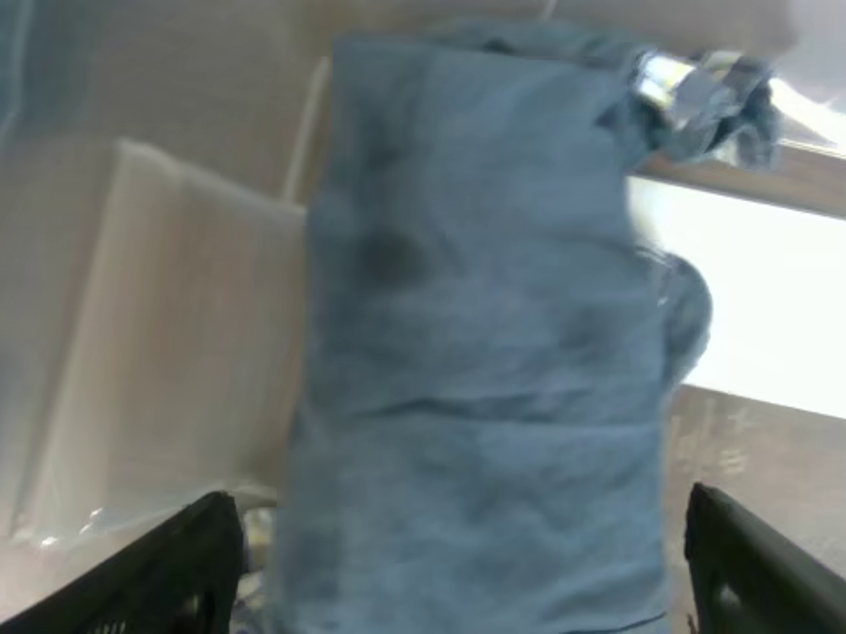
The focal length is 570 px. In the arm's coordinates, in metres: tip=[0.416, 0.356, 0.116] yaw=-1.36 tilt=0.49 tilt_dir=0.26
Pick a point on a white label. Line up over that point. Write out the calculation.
White label: at (799, 317)
Where the gripper would land: (448, 449)
Offset right in the image ~ 0.135 m
Offset up in the image ~ 0.042 m
Image right, in the arm's axes = (cos(yaw), sin(yaw)) = (cos(-1.36), sin(-1.36)) = (0.209, -0.978)
Image up, in the arm's axes = (-sin(yaw), cos(yaw)) = (0.978, 0.209)
Move = offset right * image right + offset up * image up = 0.135 * (0.209, -0.978) + 0.042 * (0.978, 0.209) = (0.069, -0.123) m
Target = tip + move = (0.416, 0.356) + (0.069, -0.123) = (0.485, 0.233) m
Distance to move = sqrt(0.069**2 + (-0.123)**2) = 0.141 m
Lined up before the move (within 0.02 m)? 0.141 >= 0.02, so no
